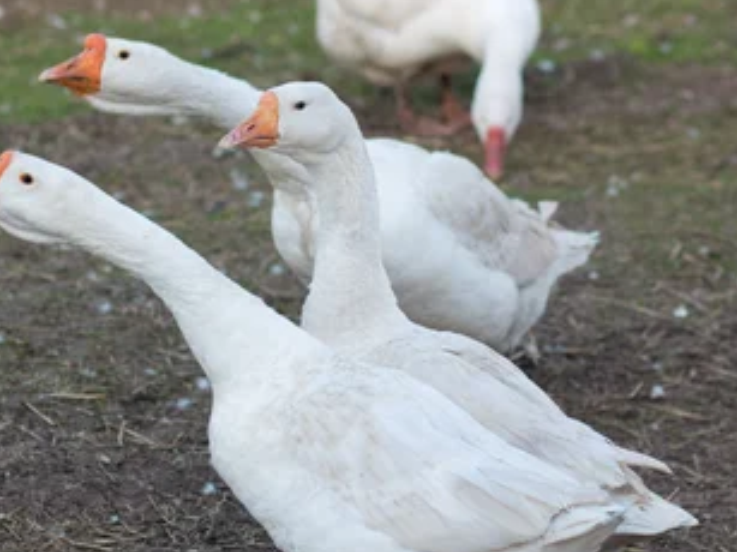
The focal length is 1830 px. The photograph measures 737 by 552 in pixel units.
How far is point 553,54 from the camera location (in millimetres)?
9438

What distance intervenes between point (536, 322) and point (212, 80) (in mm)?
1898

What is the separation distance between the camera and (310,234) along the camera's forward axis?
525 cm

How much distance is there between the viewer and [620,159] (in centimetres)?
811

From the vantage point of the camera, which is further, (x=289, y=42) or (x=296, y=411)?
(x=289, y=42)

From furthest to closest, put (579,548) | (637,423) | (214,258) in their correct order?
(214,258), (637,423), (579,548)

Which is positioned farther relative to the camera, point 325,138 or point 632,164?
point 632,164

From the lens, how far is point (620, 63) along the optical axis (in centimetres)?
933

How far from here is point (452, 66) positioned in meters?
8.59

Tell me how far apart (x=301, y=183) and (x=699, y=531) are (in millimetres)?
1460

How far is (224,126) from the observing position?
4.99 metres

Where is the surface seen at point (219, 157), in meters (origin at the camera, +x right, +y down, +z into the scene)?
(-0.65, -0.52, 8.01)

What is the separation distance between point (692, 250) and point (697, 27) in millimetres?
3137

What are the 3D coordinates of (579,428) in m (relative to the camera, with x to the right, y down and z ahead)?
(0.50, 0.36, 4.28)

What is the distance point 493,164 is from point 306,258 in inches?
91.4

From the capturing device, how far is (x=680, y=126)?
851 centimetres

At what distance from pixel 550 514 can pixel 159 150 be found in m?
4.64

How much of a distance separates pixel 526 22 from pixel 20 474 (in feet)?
12.5

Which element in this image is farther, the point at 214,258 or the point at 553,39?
the point at 553,39

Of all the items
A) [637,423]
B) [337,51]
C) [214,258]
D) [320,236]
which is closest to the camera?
[320,236]

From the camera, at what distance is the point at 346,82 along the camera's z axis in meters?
9.27

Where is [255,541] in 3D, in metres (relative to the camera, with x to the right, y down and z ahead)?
(-0.30, 0.71, 4.90)

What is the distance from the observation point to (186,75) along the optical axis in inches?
185
